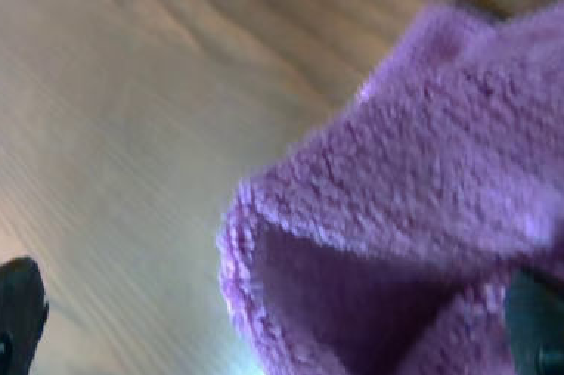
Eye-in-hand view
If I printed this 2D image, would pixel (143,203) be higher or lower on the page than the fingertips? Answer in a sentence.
In the 2D image, pixel (143,203) appears higher than the fingertips.

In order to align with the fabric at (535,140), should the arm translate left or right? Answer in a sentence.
In the photo, the fabric at (535,140) is found to the right of the gripper.

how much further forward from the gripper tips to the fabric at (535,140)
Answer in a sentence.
Counting only the direction the gripper points, the fabric at (535,140) is ahead of the jaw tips by 2.2cm.

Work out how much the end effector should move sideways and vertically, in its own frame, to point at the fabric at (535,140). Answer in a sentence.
Aligning the claw with the fabric at (535,140) in the tool frame takes 5.8cm right and 2.4cm up.

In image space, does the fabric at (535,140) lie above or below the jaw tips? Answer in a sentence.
In the photo, the fabric at (535,140) is above the jaw tips.

